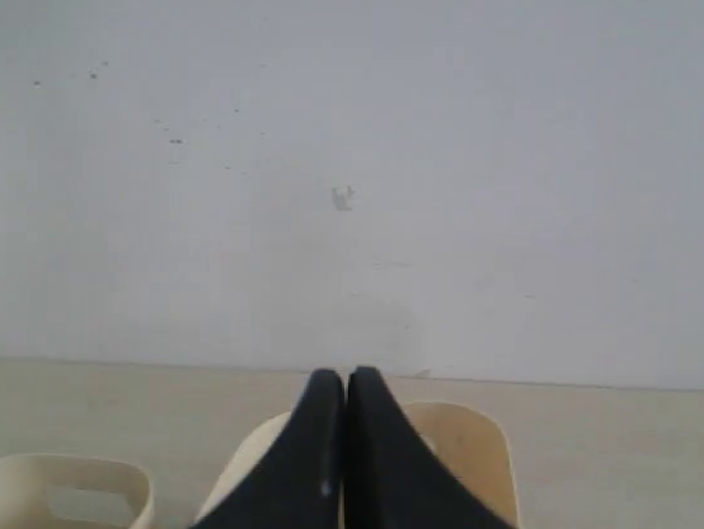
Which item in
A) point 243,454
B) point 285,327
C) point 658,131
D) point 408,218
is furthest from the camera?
point 285,327

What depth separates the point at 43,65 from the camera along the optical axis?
0.81 metres

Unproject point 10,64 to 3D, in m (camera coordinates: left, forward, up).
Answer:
(0.451, 0.828, 0.265)

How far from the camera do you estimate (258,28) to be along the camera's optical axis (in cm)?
69.7

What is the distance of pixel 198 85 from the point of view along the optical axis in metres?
0.75

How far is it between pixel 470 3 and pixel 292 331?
45.3cm

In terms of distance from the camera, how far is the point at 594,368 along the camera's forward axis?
71.0 cm

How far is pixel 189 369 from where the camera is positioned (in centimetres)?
89.8

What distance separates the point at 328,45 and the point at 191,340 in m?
0.46

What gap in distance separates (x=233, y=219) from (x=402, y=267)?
0.23 meters

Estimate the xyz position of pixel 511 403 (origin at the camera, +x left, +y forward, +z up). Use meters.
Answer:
(-0.177, 0.705, -0.155)

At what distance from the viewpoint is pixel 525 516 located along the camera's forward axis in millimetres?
539

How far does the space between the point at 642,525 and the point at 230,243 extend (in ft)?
1.80

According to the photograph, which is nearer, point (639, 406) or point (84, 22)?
point (639, 406)

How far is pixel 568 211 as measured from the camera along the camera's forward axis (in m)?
0.66

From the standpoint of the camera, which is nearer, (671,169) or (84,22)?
(671,169)

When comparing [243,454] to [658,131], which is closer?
[243,454]

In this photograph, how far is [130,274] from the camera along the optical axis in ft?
2.93

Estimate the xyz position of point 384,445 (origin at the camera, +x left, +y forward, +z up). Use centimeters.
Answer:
(-0.4, 8.8, -2.5)

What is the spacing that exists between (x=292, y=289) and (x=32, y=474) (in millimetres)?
391

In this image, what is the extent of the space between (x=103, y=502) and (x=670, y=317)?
1.841ft

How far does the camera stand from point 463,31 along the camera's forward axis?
0.63m

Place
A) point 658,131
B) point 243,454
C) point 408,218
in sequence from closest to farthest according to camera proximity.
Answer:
point 243,454, point 658,131, point 408,218
